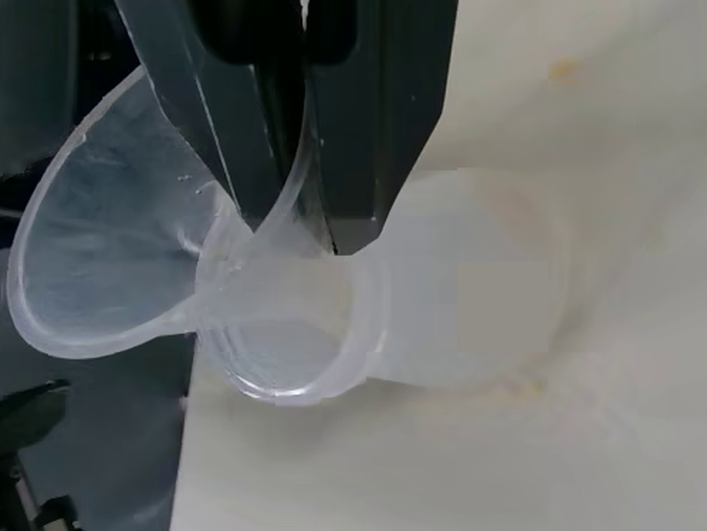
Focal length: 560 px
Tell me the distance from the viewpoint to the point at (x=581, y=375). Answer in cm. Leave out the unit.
21.3
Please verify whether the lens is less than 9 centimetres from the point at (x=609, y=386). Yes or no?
No.
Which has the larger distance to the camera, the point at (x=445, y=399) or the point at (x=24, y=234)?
point at (x=445, y=399)
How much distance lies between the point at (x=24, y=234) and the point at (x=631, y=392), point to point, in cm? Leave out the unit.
19.9
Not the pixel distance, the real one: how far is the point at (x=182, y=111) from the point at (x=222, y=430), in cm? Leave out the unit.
29.1
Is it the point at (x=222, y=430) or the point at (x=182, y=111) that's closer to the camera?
point at (x=182, y=111)
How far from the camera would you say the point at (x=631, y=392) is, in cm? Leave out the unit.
20.4
